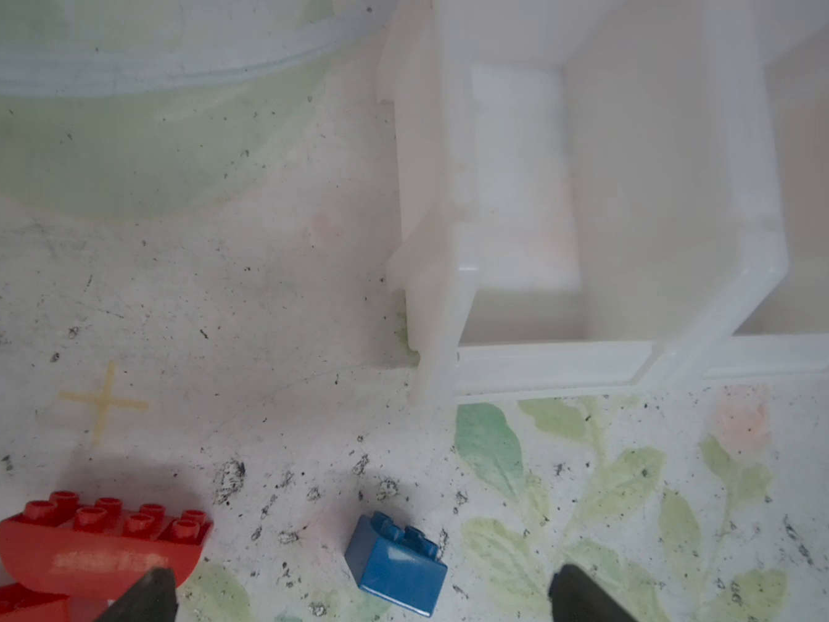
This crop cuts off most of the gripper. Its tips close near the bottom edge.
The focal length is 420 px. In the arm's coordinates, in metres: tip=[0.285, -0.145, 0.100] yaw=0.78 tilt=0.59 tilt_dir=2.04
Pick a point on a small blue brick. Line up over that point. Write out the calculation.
Small blue brick: pixel (390, 556)
Going straight down, the gripper lands at: (327, 500)
Error right in the picture: about 0.021 m
Error up in the picture: about -0.014 m
Picture right, in the arm's axes = (cos(yaw), sin(yaw)) = (cos(0.78), sin(0.78)) = (0.711, 0.703)
Picture up, in the arm's axes = (-sin(yaw), cos(yaw)) = (-0.703, 0.711)
Move = error right * picture right + error up * picture up = 0.021 * (0.711, 0.703) + (-0.014) * (-0.703, 0.711) = (0.025, 0.005) m
Target = tip + move = (0.285, -0.145) + (0.025, 0.005) = (0.310, -0.140) m
Length of the move = sqrt(0.025^2 + 0.005^2) = 0.025 m
Lined up before the move (within 0.02 m)? 0.025 >= 0.02, so no
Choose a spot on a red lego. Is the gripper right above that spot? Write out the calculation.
Red lego: pixel (70, 548)
Going straight down, the gripper lands at: (327, 500)
Error right in the picture: about -0.088 m
Error up in the picture: about -0.004 m
Picture right, in the arm's axes = (cos(yaw), sin(yaw)) = (cos(0.78), sin(0.78)) = (0.711, 0.703)
Picture up, in the arm's axes = (-sin(yaw), cos(yaw)) = (-0.703, 0.711)
Move = error right * picture right + error up * picture up = -0.088 * (0.711, 0.703) + (-0.004) * (-0.703, 0.711) = (-0.060, -0.065) m
Target = tip + move = (0.285, -0.145) + (-0.060, -0.065) = (0.225, -0.210) m
Length of the move = sqrt((-0.060)^2 + (-0.065)^2) = 0.088 m
Lined up (within 0.02 m)? 0.088 >= 0.02, so no
